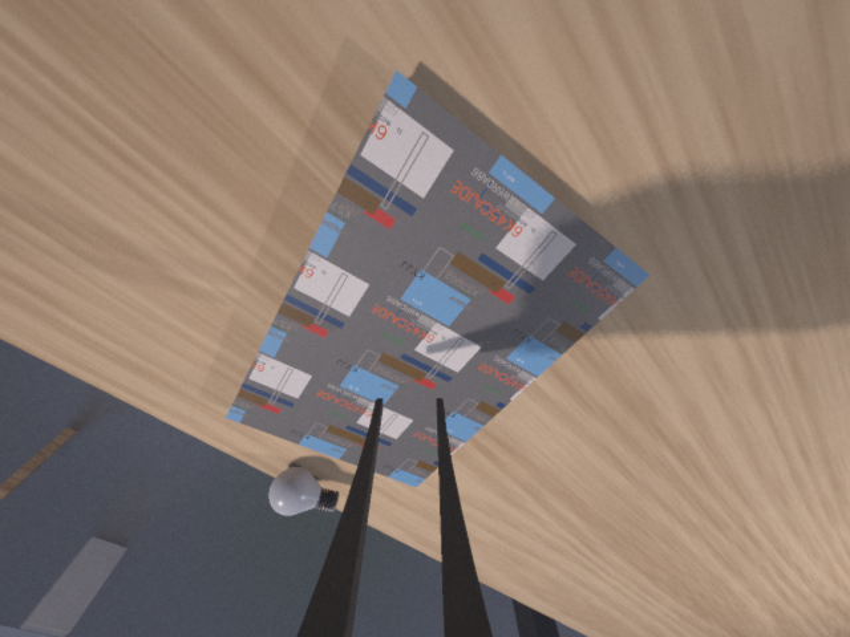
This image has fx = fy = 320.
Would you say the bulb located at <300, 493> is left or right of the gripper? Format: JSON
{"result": "left"}

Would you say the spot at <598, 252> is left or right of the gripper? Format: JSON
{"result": "right"}

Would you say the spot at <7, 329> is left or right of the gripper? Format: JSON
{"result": "left"}

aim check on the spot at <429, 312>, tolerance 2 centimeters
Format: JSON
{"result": false}

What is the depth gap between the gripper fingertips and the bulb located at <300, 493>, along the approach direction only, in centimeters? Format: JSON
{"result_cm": 1.5}

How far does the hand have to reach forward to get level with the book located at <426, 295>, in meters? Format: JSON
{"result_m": 0.030}

